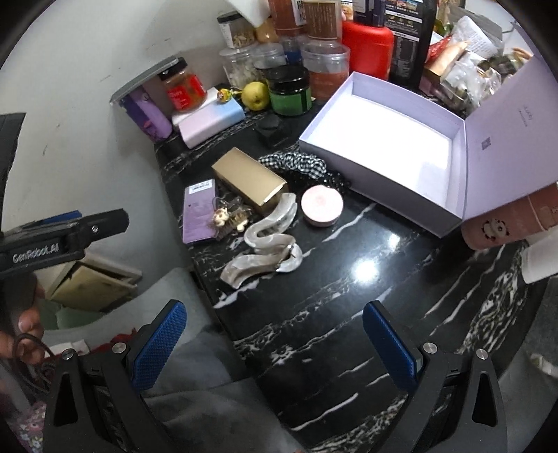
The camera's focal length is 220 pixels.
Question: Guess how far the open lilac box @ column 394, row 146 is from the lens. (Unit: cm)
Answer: 29.1 cm

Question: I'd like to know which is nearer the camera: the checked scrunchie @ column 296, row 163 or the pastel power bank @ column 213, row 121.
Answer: the checked scrunchie

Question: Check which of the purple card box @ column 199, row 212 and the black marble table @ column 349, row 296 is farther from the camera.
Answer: the purple card box

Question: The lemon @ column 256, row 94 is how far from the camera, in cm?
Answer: 31.7 cm

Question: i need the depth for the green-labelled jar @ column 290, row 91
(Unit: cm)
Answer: 28.5 cm

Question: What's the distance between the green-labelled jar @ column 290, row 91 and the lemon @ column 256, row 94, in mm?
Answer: 68 mm

